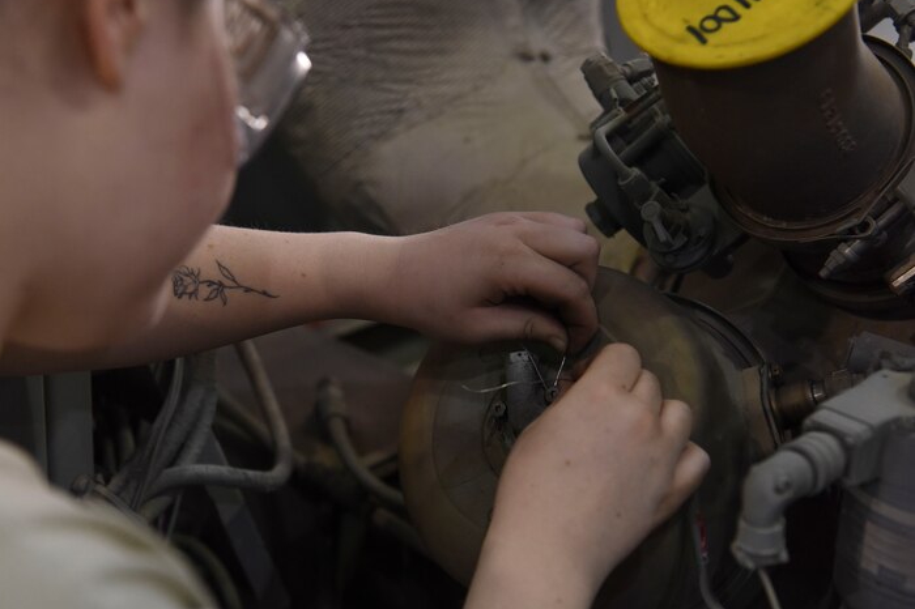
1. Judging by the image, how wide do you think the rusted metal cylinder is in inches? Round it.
6 inches
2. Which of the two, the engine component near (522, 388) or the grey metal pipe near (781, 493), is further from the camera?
The engine component
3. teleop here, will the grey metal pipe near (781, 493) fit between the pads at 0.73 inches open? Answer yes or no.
No
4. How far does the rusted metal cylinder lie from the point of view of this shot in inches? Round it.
41 inches
